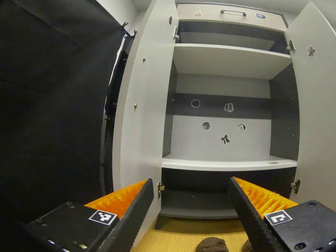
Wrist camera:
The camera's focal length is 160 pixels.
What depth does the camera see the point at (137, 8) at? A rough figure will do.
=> Around 184 centimetres.
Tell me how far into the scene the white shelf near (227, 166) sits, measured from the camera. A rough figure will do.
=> About 43 centimetres.
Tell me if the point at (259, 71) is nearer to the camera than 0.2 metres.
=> No
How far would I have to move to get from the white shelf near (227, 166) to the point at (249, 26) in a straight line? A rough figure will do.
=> Around 60 centimetres.
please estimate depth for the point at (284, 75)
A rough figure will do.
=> About 47 centimetres.
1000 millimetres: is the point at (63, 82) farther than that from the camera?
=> No
